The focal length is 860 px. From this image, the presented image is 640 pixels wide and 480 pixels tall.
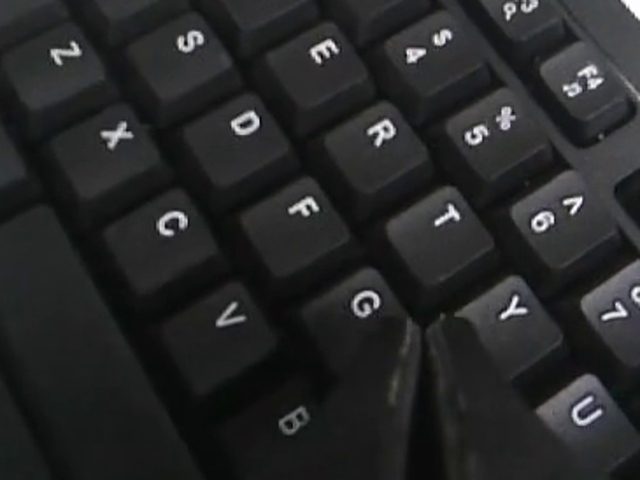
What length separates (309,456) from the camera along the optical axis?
8.1 cm

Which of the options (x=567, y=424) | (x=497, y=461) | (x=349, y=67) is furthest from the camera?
(x=349, y=67)

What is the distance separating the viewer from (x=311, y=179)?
0.474ft

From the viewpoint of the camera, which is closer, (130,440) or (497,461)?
(497,461)

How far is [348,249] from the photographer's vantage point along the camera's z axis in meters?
0.141

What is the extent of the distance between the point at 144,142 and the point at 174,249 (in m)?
0.020

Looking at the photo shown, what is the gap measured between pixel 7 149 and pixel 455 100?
0.076m

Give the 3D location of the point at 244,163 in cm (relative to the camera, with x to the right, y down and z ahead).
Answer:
(-1.3, -1.3, 14.6)

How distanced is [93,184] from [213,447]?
47mm

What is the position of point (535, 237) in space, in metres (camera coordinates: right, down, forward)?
(0.035, 0.000, 0.139)

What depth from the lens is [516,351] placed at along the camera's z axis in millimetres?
134

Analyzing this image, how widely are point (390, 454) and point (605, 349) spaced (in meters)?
0.065

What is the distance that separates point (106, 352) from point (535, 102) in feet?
0.272

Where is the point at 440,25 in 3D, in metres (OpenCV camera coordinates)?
(0.022, -0.039, 0.152)

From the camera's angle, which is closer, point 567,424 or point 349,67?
point 567,424

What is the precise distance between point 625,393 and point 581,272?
0.066 ft

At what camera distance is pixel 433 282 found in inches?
5.44

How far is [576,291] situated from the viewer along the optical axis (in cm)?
13.8

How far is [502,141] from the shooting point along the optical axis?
0.145 metres

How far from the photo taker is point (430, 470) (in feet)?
0.344

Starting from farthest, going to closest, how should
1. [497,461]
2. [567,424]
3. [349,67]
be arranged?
[349,67], [567,424], [497,461]

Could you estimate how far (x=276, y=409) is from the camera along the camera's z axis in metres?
0.134

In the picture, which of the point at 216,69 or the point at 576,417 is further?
the point at 216,69
